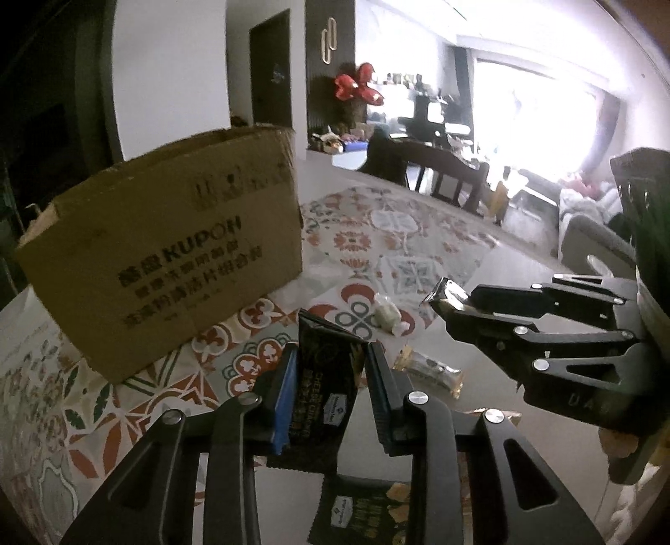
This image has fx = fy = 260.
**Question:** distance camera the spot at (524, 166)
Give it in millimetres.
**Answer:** 2827

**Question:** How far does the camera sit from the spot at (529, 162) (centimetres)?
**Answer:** 272.7

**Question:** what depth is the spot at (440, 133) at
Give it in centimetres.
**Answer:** 307.4

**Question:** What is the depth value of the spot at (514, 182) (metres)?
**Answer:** 1.865

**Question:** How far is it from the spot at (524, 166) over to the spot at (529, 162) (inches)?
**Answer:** 4.9

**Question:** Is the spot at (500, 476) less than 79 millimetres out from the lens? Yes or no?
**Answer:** Yes.

